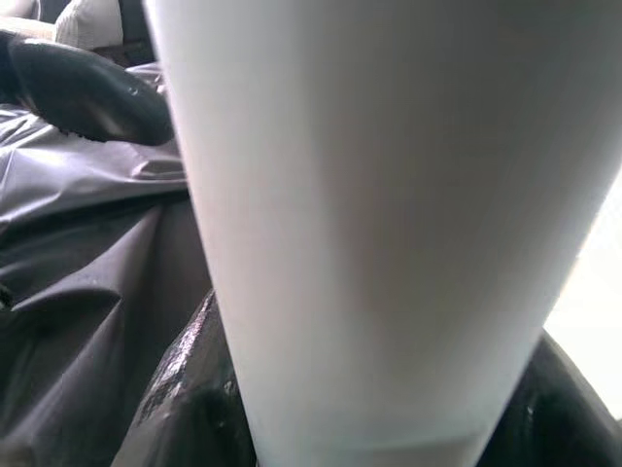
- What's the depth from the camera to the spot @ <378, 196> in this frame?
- around 1.9 in
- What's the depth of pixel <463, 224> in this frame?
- around 1.9 in
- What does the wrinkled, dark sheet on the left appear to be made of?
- It appears to be made of a shiny plastic or a similarly glossy fabric.
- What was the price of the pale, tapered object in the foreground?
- The price cannot be determined from the photo.
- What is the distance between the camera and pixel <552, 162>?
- around 1.8 in
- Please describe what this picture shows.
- The picture shows a close view of a smooth, whitish, tapered object resembling a cup, with a wrinkled, shiny dark sheet and a rounded dark object to the left, glossy black parts near the bottom, and a bright area on the right.
